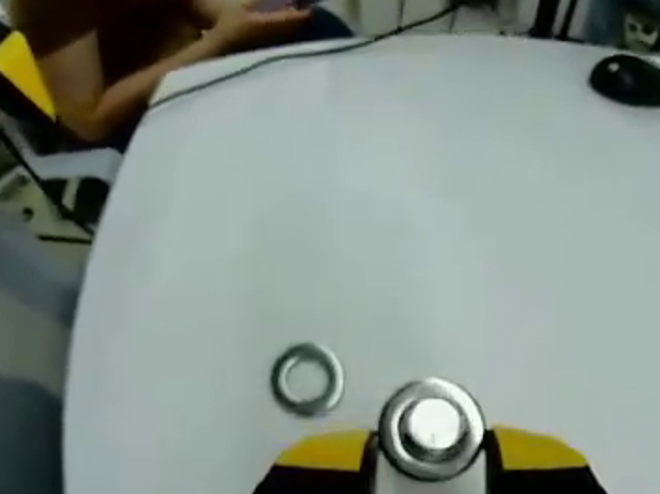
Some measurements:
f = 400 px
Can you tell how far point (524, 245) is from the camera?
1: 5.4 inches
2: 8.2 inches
2: 8.2 inches

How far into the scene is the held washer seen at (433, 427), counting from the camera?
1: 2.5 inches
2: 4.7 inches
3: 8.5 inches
2: 4.7 inches

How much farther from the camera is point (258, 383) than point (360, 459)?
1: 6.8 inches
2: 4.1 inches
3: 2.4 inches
2: 4.1 inches

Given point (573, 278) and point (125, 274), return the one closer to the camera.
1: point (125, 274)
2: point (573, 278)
2: point (573, 278)

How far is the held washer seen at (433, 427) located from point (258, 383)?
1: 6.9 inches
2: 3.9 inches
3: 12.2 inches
2: 3.9 inches

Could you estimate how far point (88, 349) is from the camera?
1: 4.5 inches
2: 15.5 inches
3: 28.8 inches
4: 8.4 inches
4: 8.4 inches

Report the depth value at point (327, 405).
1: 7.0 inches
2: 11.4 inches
1: 7.0 inches

